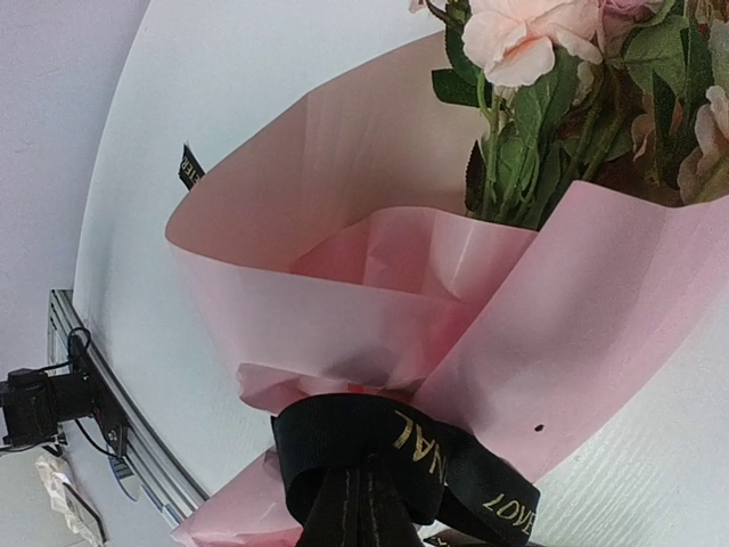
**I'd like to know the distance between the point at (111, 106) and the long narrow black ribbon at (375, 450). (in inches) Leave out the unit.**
22.7

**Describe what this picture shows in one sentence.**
A bouquet of pale pink flowers with green leaves, wrapped in pink paper and tied with a black ribbon, lies on a white surface.

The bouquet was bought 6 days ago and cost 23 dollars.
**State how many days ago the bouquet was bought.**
6 days ago

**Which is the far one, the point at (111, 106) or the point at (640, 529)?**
point at (111, 106)

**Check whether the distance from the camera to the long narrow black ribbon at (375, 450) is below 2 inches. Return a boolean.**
false

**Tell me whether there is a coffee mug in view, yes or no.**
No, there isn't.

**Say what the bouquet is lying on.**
The bouquet is lying on a white surface.

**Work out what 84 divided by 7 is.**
12

